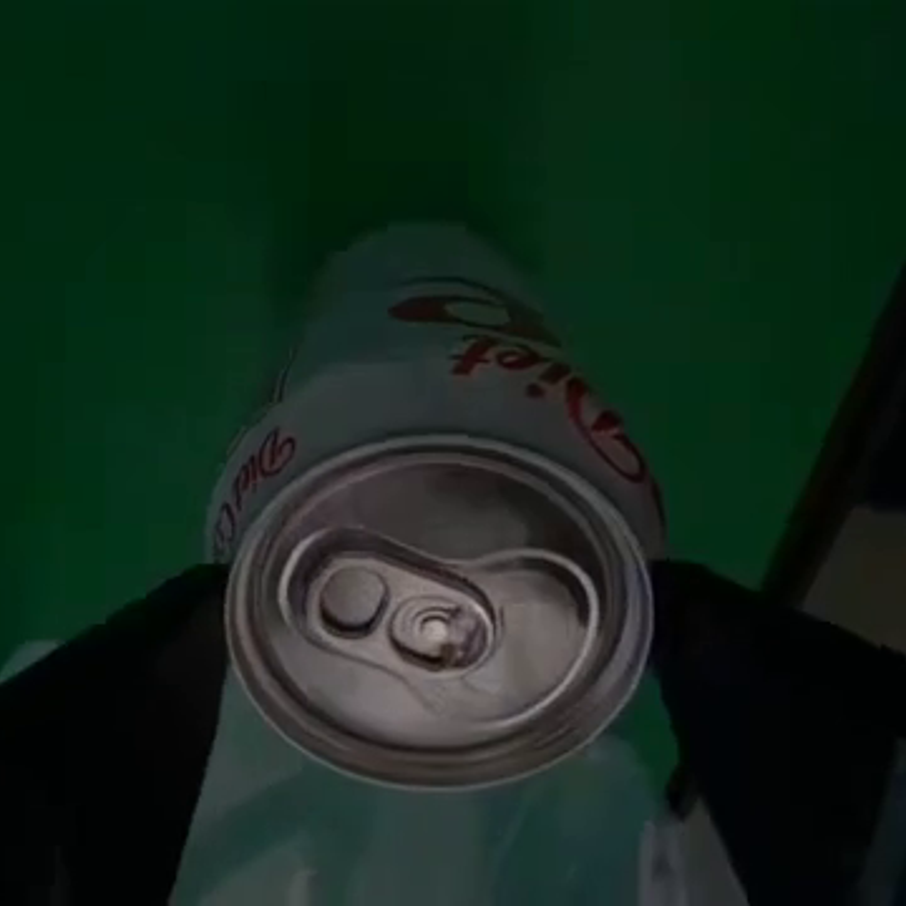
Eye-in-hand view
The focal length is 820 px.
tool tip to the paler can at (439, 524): 1.5 cm
